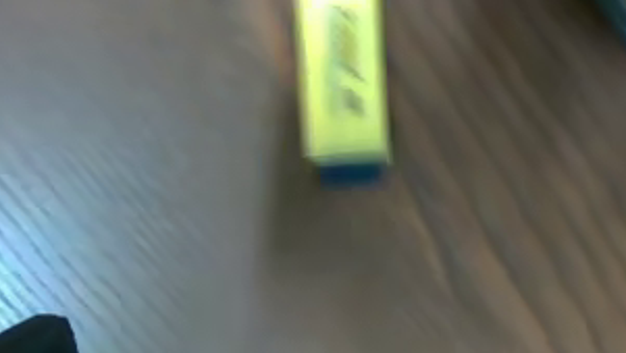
Question: Quick sanity check: the surface at x=188, y=275 more than 30 cm out from the camera? Yes or no?
Answer: No

Question: how far away is the surface at x=34, y=302 from the camera in this shot
Answer: 21.3 cm

Question: What is the distance between the camera and the surface at x=491, y=291?
Answer: 23.5 cm

Question: From this vantage point, how far off is the surface at x=325, y=181?
Answer: 22.3 cm

Question: Report the point-to-point distance between the surface at x=325, y=181 and the surface at x=219, y=52.
Answer: 5.4 cm

